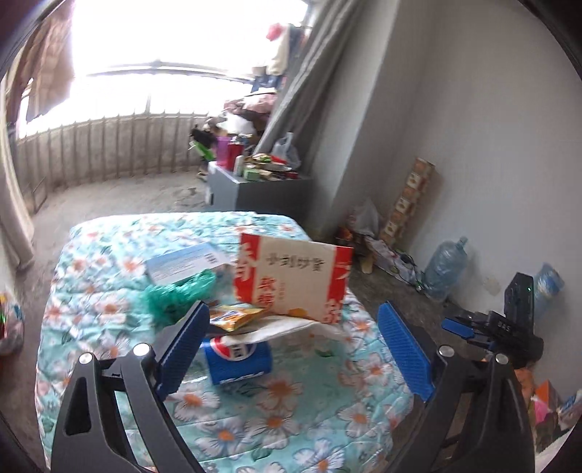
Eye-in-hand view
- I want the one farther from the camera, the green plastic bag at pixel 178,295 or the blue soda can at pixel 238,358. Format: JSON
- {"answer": "green plastic bag"}
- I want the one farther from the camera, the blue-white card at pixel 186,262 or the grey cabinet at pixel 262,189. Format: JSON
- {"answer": "grey cabinet"}
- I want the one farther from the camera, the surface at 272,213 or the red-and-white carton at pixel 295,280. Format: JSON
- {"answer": "surface at 272,213"}
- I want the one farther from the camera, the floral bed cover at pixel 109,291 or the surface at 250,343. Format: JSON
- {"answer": "floral bed cover at pixel 109,291"}
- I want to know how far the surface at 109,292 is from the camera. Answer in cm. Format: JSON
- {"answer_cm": 27.8}
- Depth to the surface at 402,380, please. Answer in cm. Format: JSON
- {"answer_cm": 31.5}
